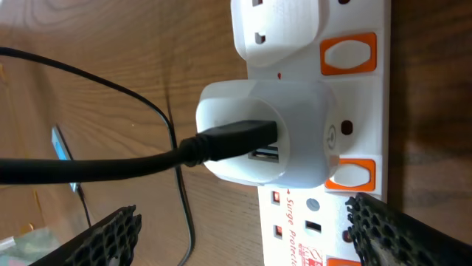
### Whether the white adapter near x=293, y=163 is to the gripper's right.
Yes

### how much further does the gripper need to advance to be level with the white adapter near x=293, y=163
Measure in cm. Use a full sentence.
The fingertips would come level with the white adapter near x=293, y=163 after a forward move of 0.5 centimetres.

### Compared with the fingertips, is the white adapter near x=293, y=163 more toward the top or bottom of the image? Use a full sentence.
The white adapter near x=293, y=163 is closer to the top edge than the fingertips.

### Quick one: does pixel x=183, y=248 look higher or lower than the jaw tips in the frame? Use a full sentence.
In the frame, pixel x=183, y=248 appears lower than the jaw tips.

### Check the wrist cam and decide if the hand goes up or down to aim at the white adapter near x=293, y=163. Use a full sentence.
In the wrist camera frame, the gripper points at the white adapter near x=293, y=163 by going up.

